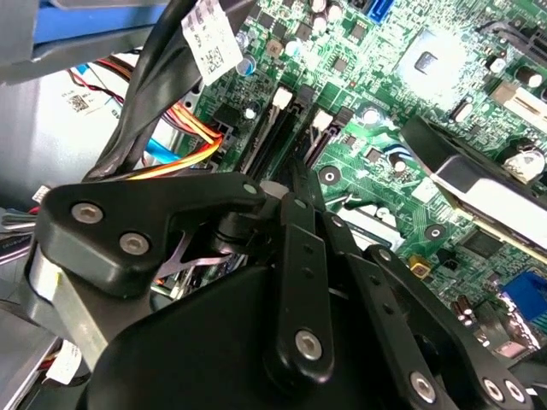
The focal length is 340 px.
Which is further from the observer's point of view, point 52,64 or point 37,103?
point 37,103

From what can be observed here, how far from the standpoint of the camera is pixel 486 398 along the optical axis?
76mm

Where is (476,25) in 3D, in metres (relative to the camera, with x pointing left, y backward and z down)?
(-0.089, -0.145, -0.077)

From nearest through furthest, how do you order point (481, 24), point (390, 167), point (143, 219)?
point (143, 219)
point (481, 24)
point (390, 167)

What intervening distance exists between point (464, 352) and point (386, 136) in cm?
11.3

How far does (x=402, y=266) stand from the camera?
0.404 ft

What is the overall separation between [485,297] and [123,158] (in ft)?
0.785

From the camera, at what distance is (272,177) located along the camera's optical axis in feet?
0.621

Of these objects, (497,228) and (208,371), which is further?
(497,228)

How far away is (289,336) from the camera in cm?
6.4

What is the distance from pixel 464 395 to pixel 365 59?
13.6 cm

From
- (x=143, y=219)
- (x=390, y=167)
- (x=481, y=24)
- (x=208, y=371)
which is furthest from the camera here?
(x=390, y=167)

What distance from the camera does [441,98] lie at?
6.40 inches

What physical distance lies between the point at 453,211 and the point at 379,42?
0.105m

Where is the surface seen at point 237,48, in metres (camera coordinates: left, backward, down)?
(0.009, -0.088, -0.040)

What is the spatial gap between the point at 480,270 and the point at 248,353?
0.674ft

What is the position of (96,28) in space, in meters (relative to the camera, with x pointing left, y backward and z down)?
(0.046, -0.087, -0.045)

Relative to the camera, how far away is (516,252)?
0.206m

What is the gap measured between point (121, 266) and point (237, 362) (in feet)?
0.097

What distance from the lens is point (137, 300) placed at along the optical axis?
74 mm

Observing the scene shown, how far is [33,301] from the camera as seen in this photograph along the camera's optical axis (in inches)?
3.17

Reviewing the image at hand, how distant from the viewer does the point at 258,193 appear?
0.118 m

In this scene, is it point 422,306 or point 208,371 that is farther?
point 422,306
